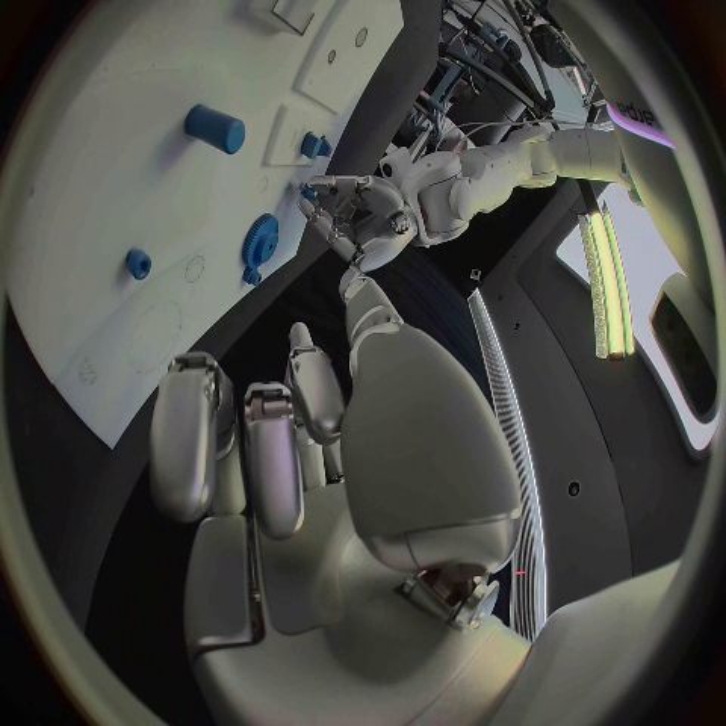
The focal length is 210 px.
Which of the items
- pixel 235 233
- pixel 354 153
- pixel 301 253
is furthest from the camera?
pixel 301 253

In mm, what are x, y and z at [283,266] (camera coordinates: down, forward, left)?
(-158, 390, 152)

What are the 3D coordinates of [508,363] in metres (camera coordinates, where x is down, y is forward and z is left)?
(0.014, 1.770, -1.573)

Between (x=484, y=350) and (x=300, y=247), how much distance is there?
242.2 cm

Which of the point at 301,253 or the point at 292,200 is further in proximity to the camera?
the point at 301,253

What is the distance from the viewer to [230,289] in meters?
0.232

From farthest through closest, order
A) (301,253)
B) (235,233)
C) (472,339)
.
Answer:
1. (472,339)
2. (301,253)
3. (235,233)

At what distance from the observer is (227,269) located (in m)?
0.204

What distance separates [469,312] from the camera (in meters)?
2.501

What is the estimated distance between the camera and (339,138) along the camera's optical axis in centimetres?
25.2

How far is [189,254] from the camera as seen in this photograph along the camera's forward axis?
0.134 m

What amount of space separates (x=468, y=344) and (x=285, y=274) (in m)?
2.105

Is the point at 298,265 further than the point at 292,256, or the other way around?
the point at 298,265

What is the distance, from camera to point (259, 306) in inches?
14.88

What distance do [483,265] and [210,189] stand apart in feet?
10.474

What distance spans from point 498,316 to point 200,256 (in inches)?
107.35

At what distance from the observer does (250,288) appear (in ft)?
0.931

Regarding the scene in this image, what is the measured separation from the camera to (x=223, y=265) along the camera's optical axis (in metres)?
0.191

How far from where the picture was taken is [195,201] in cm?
11.0

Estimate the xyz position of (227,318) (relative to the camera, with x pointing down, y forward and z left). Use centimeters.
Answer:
(-5.2, 26.6, 19.3)

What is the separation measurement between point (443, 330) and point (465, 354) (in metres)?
0.343

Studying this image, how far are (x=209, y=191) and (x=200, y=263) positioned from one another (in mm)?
60
